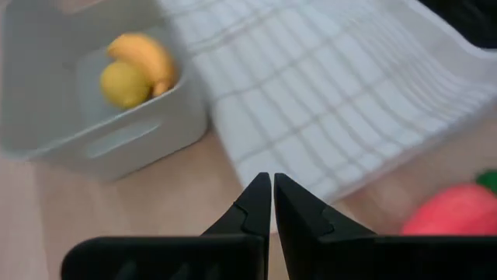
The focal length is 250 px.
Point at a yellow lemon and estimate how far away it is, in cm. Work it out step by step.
Pixel: (125, 82)
Edges: (113, 104), (134, 67)
Size in the image = sqrt((134 - 113)^2 + (104 - 67)^2) = 43 px
Actual size ≈ 4.0 cm
Depth = focal length * actual size / size in the image = 250 * 4.0 / 43 = 23.3 cm
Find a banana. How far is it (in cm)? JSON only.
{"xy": [135, 47], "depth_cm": 24.5}
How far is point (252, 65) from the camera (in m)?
0.247
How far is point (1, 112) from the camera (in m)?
0.175
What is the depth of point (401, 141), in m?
0.193
